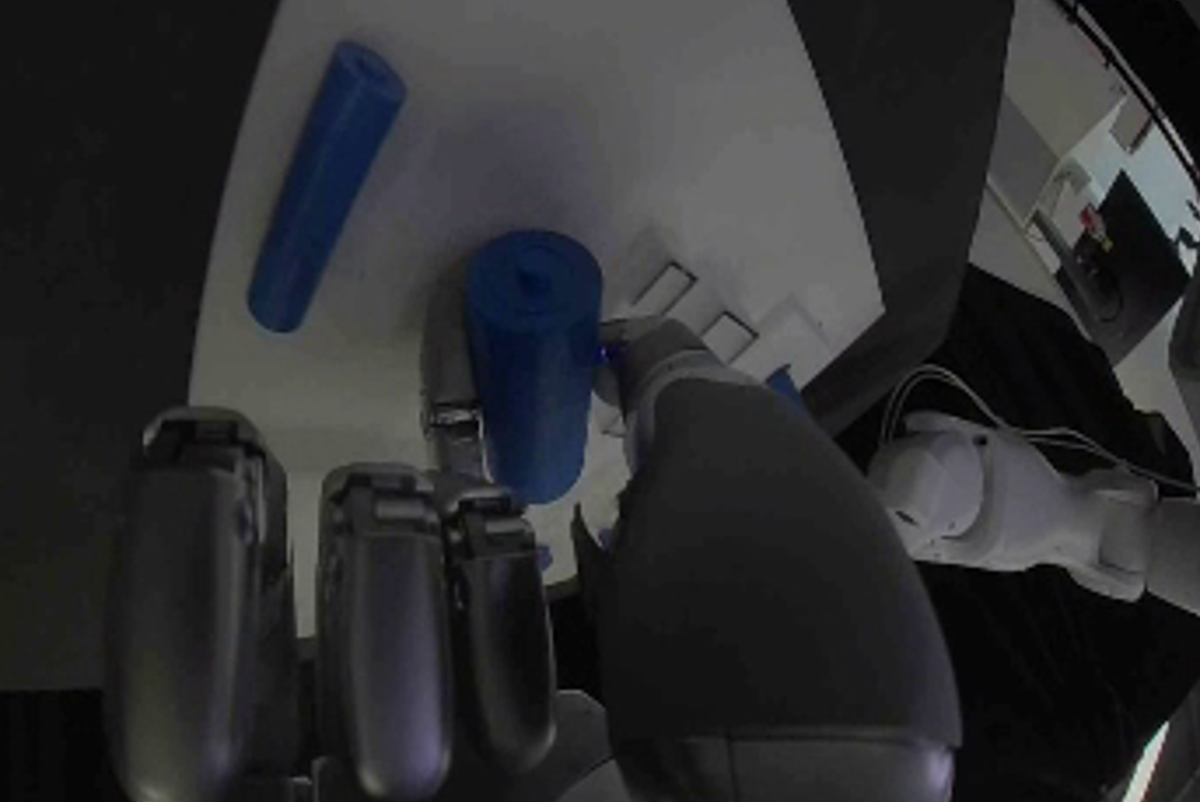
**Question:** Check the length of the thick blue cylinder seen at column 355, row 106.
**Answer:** approx. 4.7cm

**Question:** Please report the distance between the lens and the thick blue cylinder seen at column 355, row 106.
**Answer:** approx. 6.3cm

